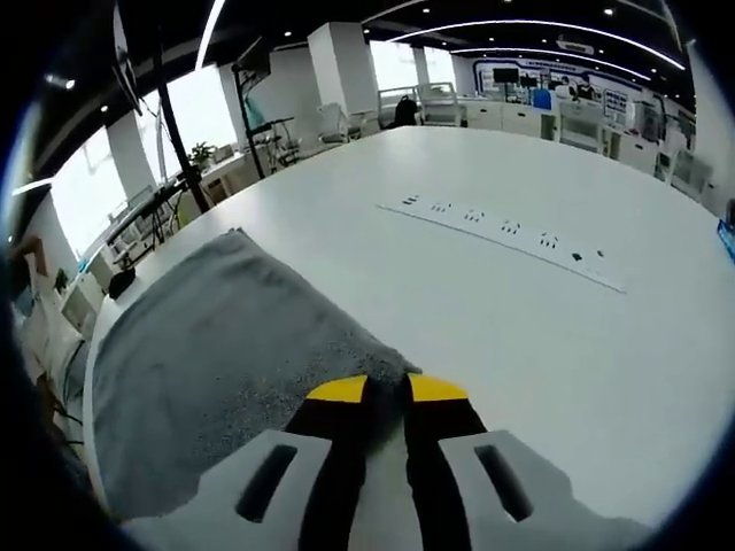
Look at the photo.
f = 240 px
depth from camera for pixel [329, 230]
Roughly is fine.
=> Roughly 0.27 m
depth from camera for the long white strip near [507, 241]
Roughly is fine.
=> Roughly 0.20 m
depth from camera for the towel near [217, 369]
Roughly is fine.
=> Roughly 0.13 m
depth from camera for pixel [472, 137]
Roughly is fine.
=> Roughly 0.56 m
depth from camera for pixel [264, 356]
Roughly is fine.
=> Roughly 0.14 m
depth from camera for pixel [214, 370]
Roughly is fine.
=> Roughly 0.13 m
